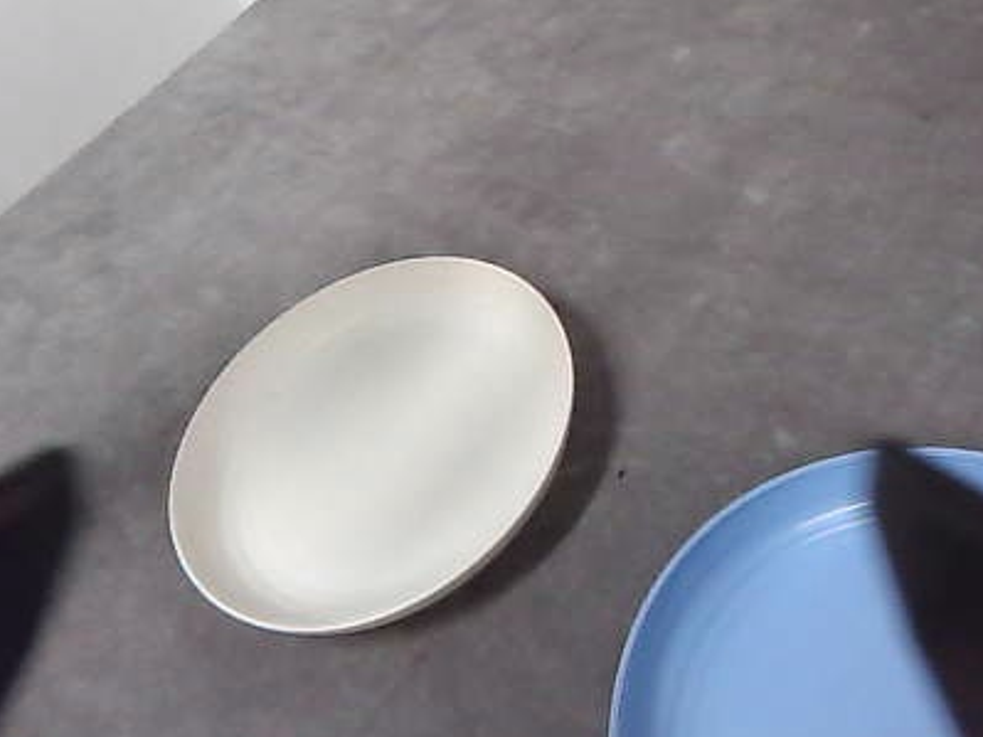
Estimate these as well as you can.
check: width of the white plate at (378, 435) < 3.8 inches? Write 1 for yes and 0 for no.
0
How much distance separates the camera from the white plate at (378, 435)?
20.9 inches.
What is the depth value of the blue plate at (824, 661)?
14.9 inches.
